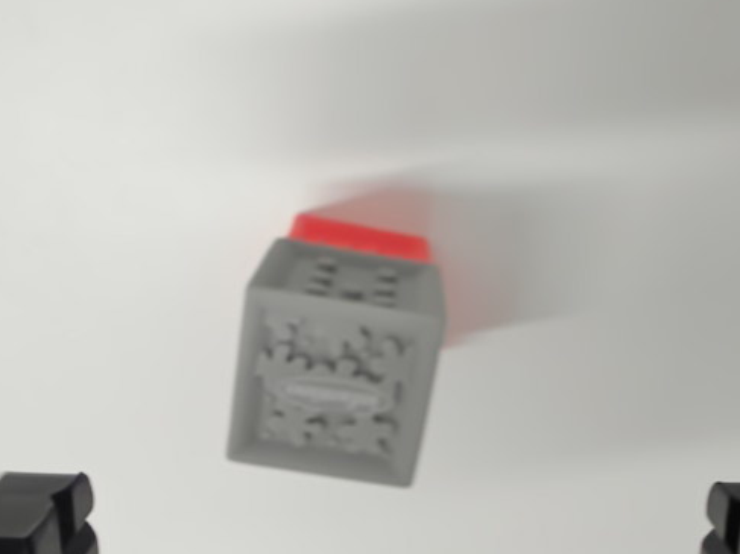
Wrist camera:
Input: At what distance from the camera does the spot at pixel x=544, y=0 appear?
Output: 11.1 inches
Input: At what distance from the camera does the spot at pixel x=442, y=151 appear?
Output: 11.8 inches
Input: At what distance from the camera does the spot at pixel x=170, y=321 appear?
Output: 12.8 inches
Input: At what distance from the camera does the spot at pixel x=610, y=539 appear?
Output: 13.6 inches
Input: At what distance from the camera does the spot at pixel x=177, y=483 appear?
Output: 13.7 inches
Input: At what distance from the camera does the spot at pixel x=0, y=61 appear?
Output: 11.8 inches
